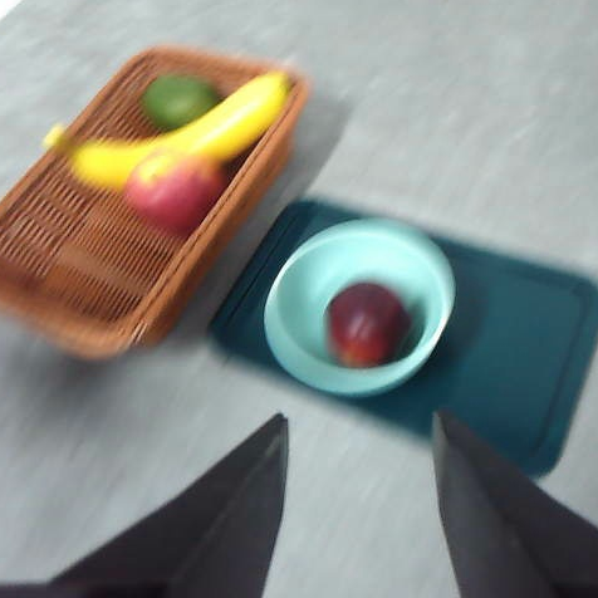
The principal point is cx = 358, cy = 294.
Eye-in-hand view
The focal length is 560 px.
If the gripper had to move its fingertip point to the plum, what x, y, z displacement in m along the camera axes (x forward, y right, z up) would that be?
[0.240, 0.005, 0.012]
